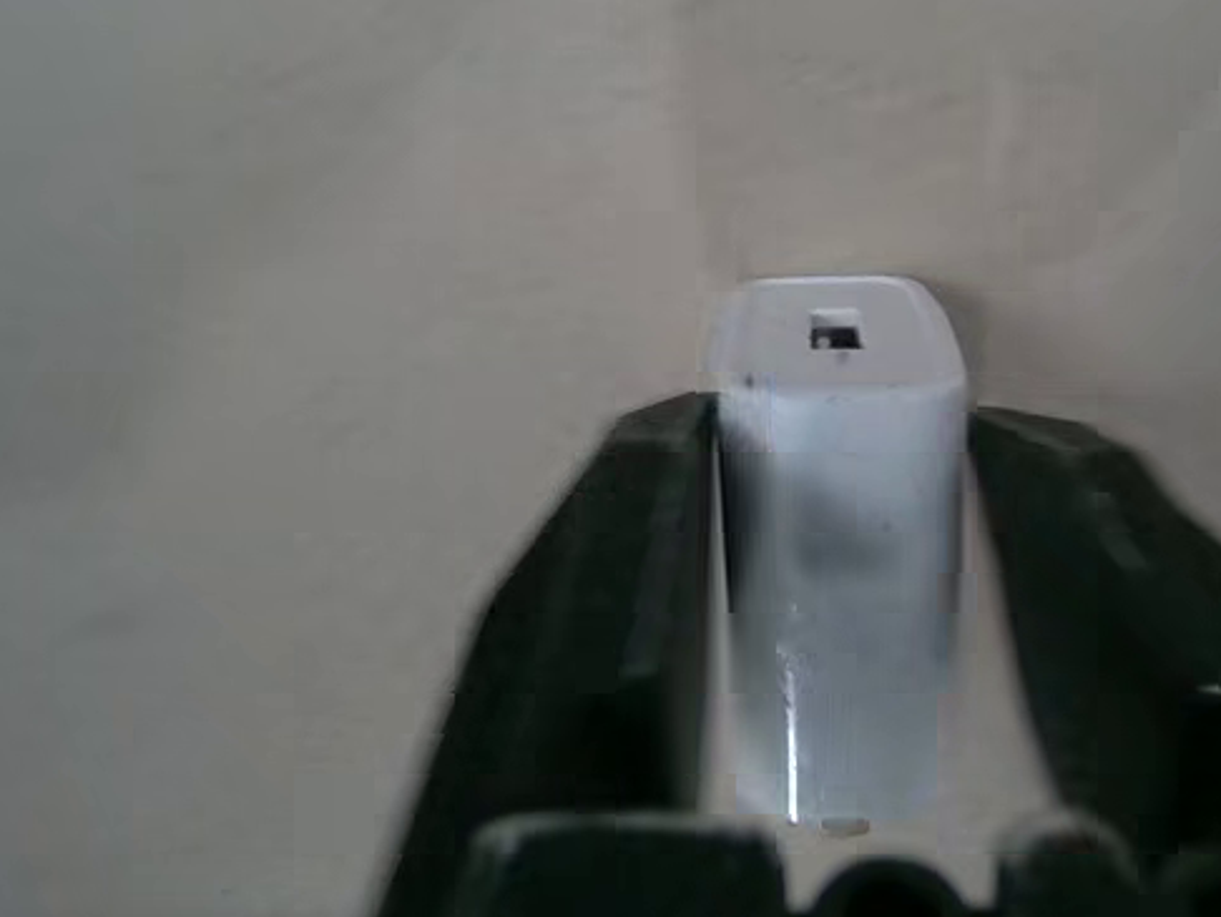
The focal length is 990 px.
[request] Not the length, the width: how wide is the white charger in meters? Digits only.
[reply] 0.022
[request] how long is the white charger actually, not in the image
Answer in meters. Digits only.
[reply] 0.054
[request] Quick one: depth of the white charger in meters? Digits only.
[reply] 0.088
